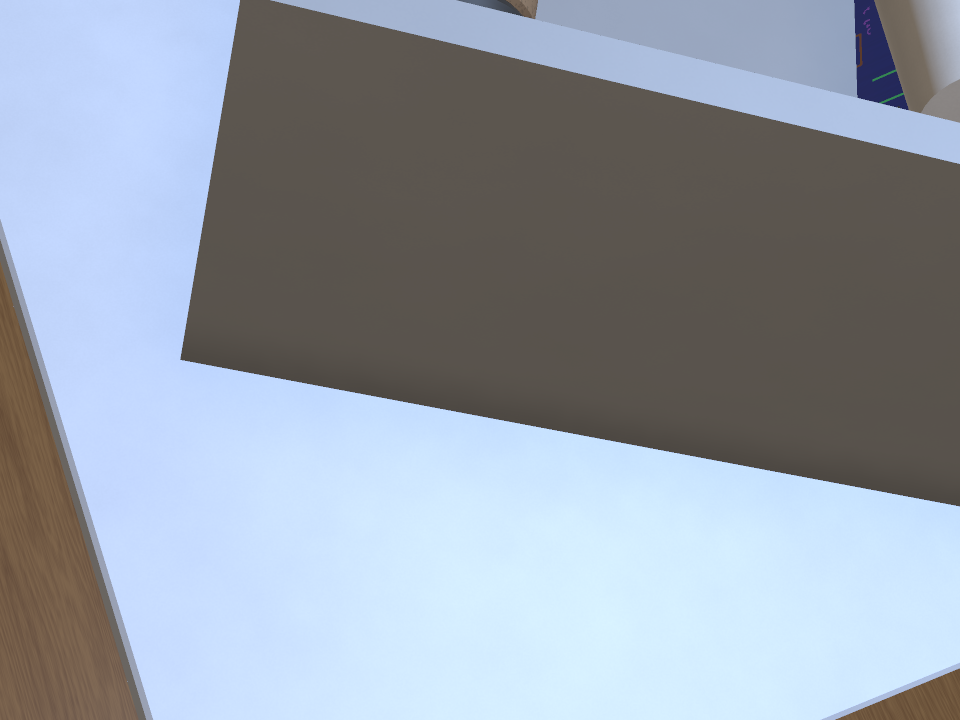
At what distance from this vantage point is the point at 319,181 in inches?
16.75

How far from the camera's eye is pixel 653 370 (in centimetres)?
51.8

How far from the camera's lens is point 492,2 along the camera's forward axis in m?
0.489

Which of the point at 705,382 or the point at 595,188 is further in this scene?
the point at 705,382

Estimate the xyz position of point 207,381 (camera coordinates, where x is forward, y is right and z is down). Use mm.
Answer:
(545, -103, 8)

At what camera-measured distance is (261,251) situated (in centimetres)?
46.6

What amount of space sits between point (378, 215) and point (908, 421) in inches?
8.84

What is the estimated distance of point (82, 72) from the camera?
23.09 inches

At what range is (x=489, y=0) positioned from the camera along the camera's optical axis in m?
0.488

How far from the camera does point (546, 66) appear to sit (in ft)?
1.206

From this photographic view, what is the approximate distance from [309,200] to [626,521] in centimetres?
20.3

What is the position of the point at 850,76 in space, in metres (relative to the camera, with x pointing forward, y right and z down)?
(0.688, 0.177, -0.136)

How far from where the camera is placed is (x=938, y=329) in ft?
1.550

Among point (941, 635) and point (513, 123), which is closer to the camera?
point (513, 123)

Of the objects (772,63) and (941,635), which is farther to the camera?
(772,63)

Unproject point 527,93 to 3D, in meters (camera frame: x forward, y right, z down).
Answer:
(0.378, 0.012, -0.070)

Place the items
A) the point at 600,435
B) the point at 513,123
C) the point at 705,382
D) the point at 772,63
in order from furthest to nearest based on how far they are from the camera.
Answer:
1. the point at 772,63
2. the point at 600,435
3. the point at 705,382
4. the point at 513,123

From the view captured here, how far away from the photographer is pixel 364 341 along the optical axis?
1.699 ft

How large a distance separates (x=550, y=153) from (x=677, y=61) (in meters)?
0.045

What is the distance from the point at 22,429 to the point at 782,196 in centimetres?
120.1

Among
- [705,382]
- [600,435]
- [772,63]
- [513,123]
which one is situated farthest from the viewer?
[772,63]

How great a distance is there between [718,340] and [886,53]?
0.214 metres

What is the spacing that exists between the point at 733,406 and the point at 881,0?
17.2 cm
